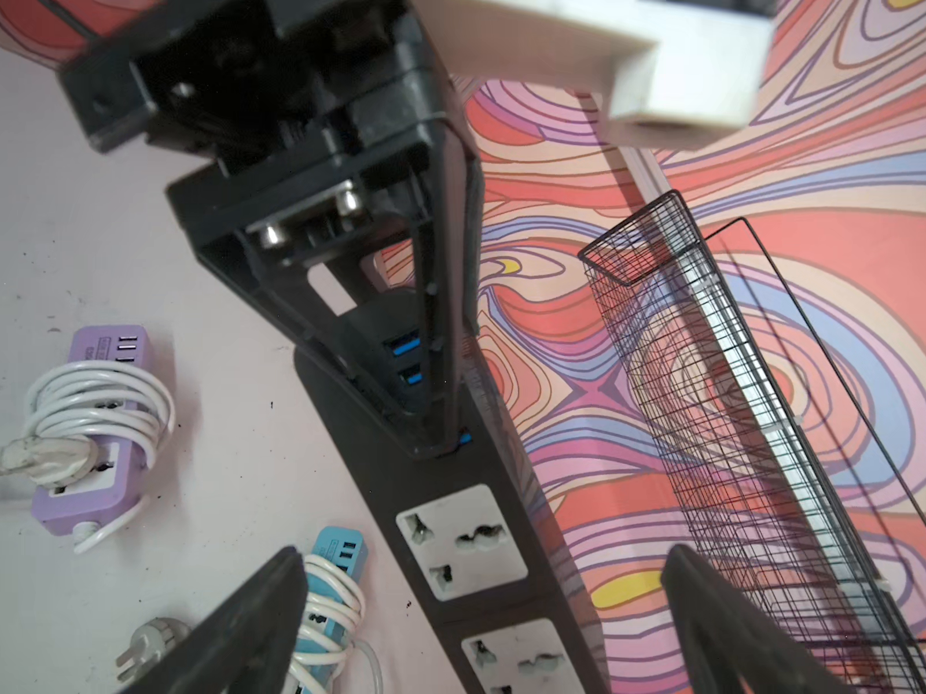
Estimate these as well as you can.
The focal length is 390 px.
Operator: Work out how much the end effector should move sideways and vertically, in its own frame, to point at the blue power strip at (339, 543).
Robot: Left by 15.0 cm, down by 26.6 cm
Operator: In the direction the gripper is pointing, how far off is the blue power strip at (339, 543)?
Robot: About 21.5 cm
